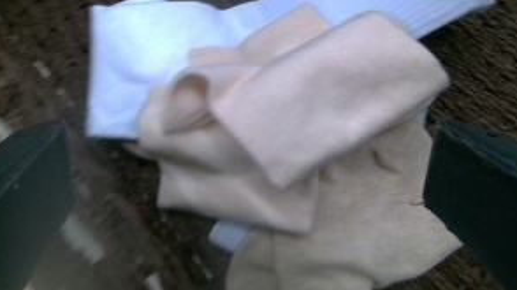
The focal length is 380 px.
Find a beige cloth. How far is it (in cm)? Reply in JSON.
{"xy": [278, 102], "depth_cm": 15.1}
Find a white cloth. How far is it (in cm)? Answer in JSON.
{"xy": [148, 29], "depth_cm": 21.0}
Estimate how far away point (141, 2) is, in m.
0.222
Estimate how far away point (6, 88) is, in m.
0.171
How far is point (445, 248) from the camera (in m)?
0.165
